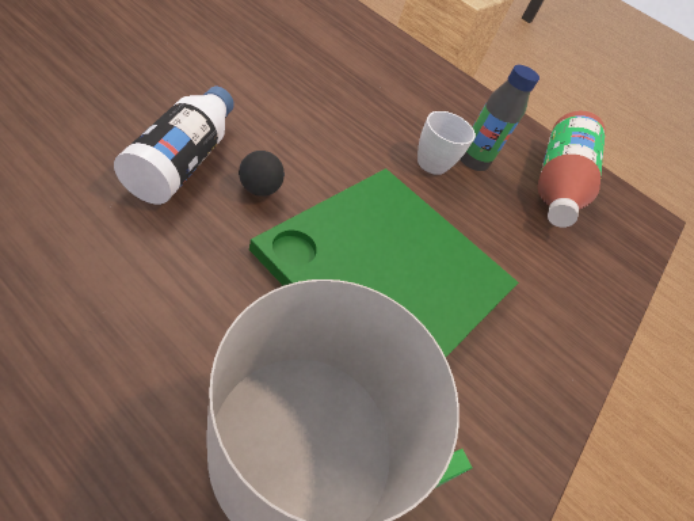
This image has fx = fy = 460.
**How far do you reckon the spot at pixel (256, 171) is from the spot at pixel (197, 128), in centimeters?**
6.6 cm

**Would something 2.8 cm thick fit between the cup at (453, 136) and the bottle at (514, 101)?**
no

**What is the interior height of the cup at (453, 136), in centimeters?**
4.9 cm

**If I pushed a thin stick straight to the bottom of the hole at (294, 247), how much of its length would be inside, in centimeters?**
0.8 cm

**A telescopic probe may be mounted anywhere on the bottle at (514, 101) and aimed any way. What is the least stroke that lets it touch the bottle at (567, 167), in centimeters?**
5.5 cm

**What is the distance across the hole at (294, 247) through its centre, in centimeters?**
3.9 cm

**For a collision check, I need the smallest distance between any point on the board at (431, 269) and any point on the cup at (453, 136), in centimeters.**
5.3 cm

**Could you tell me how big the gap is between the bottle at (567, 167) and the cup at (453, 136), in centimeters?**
9.7 cm

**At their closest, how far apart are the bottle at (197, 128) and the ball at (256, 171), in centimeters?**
3.2 cm

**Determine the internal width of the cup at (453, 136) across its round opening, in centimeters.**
5.4 cm

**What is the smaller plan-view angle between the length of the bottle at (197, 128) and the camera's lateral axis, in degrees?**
73 deg

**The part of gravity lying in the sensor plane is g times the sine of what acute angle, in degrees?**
40 deg

